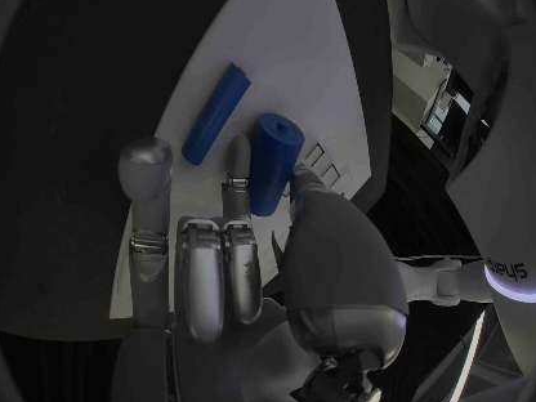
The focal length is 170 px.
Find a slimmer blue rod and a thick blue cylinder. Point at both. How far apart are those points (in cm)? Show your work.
Slimmer blue rod: pixel (218, 115), depth ≈ 8.8 cm
Thick blue cylinder: pixel (268, 162), depth ≈ 10.9 cm
Gap across the image ≈ 3.3 cm
Depth gap = 10.9 − 8.8 = 2.1 cm
Total distance = √(gap across the image² + depth gap²) = √(3.3² + 2.1²) = 3.9 cm
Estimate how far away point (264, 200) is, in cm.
12.4
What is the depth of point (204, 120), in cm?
8.9
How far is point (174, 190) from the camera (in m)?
0.118
